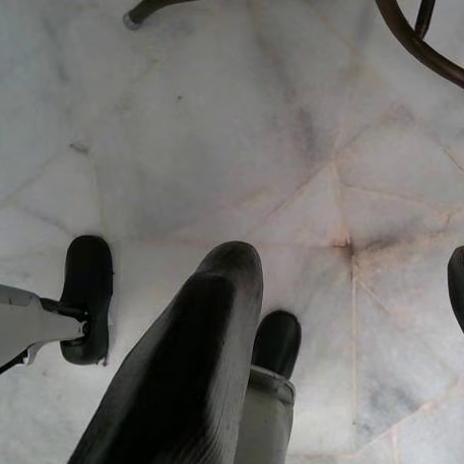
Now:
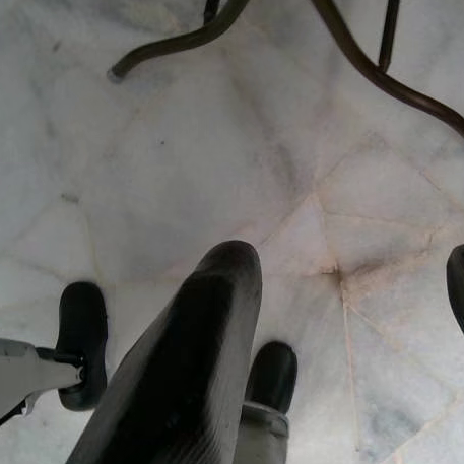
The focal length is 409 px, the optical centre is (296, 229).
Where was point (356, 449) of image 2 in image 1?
[353, 422]
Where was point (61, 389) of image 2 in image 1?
[63, 341]
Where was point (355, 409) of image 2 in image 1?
[356, 384]
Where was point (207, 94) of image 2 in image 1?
[228, 49]
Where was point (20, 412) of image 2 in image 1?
[22, 362]
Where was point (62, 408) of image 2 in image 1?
[63, 360]
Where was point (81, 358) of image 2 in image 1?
[85, 313]
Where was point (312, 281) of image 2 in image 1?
[323, 253]
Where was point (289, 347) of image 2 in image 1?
[295, 317]
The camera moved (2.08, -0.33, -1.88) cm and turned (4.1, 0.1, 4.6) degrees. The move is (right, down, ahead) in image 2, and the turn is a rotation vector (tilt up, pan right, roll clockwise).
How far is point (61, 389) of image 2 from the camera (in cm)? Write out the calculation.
Match in image 1: (63, 341)
Lens distortion: small
Without the rotation = (63, 341) rotated by (-4.1, -0.1, -4.6) degrees = (68, 392)
Disparity in x = 68 − 61 = 7 px, too small to triangulate
Estimated depth ≈ 56.2 cm
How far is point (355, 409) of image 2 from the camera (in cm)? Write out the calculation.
Match in image 1: (356, 384)
Lens distortion: small
Without the rotation = (356, 384) rotated by (-4.1, -0.1, -4.6) degrees = (371, 413)
Disparity in x = 371 − 355 = 16 px
Pixels from centre = 371 − 296 = 75 px
Depth = (focal length × move right − pixels from centre × move ahead) / disparity = (409 × 2.08 − 75 × (-1.88)) / 16 = (850.72 − (-141)) / 16 = 991.72 / 16 = 62.0 cm
